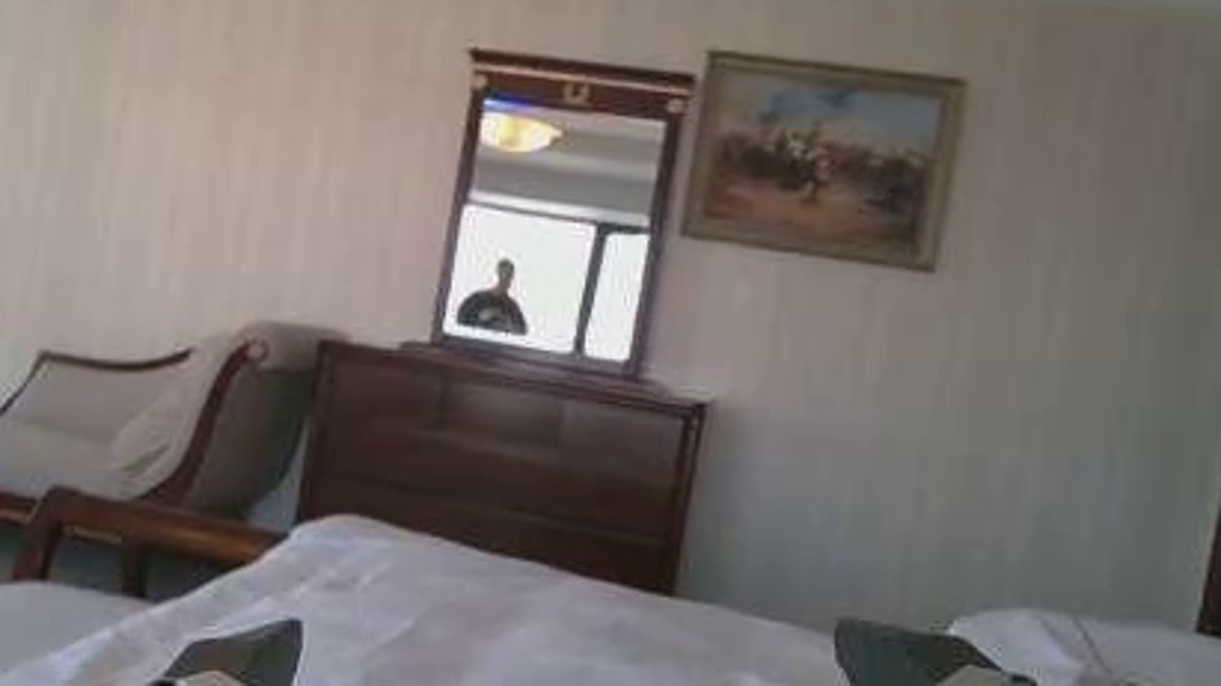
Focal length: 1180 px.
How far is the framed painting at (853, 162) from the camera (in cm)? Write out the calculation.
Actual size ≈ 79.5 cm
Edges: (697, 141), (950, 176)
Apparent size = sqrt((950 - 697)^2 + (176 - 141)^2) = 255 px
Distance = focal length * actual size / apparent size = 1180 * 79.5 / 255 = 367.9 cm
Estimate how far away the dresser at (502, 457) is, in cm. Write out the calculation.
Actual size ≈ 113.8 cm
Edges: (313, 420), (689, 495)
Apparent size = sqrt((689 - 313)^2 + (495 - 420)^2) = 383 px
Distance = focal length * actual size / apparent size = 1180 * 113.8 / 383 = 350.6 cm
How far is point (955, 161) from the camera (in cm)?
365.3
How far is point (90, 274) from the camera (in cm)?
418.6
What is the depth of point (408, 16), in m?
3.975
